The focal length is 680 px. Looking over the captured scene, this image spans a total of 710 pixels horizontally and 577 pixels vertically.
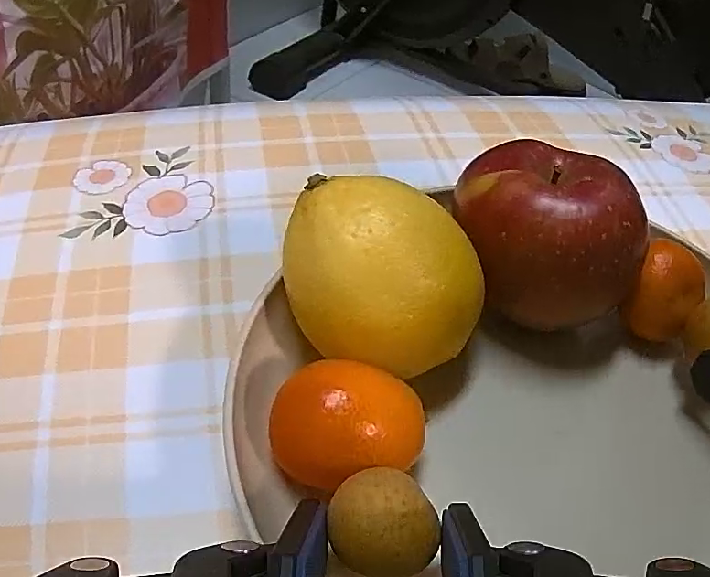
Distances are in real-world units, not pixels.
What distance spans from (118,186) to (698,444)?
9.81 inches

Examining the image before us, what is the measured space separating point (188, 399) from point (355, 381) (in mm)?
64

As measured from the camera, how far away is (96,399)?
8.12 inches

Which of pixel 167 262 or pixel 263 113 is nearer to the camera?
pixel 167 262

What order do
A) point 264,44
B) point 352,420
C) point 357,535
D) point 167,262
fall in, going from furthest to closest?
point 264,44, point 167,262, point 352,420, point 357,535

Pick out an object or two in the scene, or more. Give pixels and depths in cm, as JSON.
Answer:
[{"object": "round beige ceramic plate", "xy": [577, 469], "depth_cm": 19.6}, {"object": "apple", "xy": [554, 236], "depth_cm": 19.4}]

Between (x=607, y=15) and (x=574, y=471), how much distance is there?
3.433 feet

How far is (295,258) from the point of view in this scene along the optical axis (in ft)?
0.622

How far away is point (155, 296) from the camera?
23.9cm

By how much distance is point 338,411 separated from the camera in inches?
6.67

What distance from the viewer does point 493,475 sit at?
193mm

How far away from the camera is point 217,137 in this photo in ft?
1.030

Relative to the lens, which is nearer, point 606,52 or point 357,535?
point 357,535

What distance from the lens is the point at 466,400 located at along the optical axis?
0.210m

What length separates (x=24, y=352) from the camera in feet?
0.710

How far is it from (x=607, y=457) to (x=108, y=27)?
69.8 centimetres

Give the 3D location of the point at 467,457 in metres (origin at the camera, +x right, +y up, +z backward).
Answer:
(0.033, -0.050, -0.196)

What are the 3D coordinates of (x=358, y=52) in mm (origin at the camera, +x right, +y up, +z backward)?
(4, 490, -1360)
